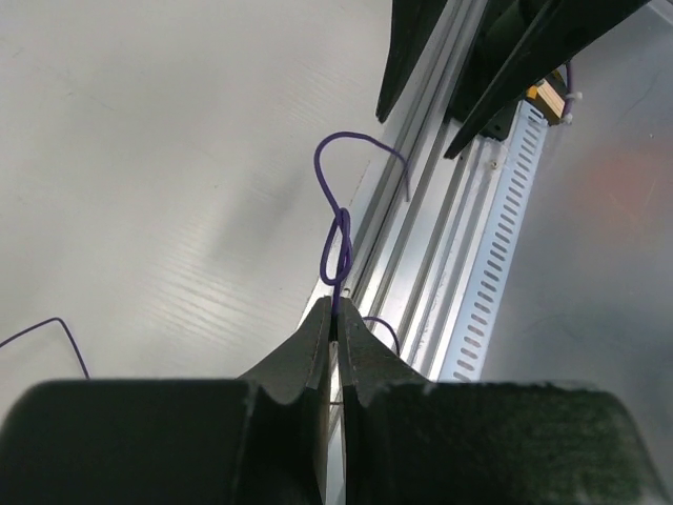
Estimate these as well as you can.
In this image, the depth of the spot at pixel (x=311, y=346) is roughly 9.6 cm.
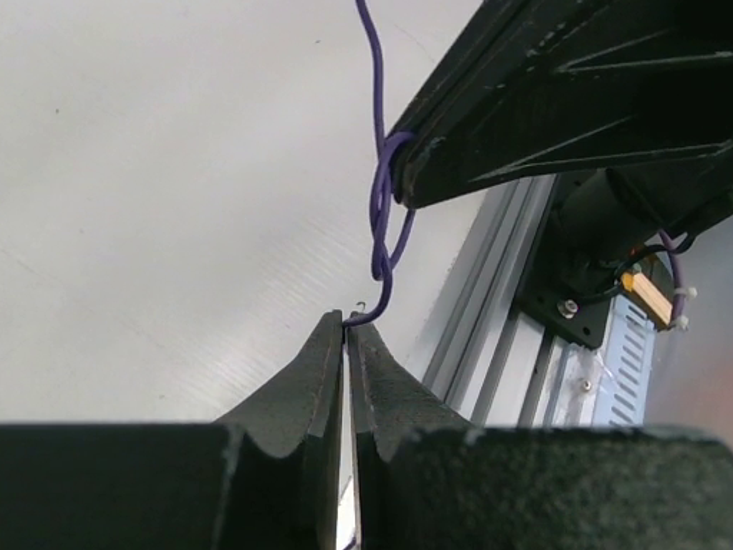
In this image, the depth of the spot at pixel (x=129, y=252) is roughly 30.2 cm.
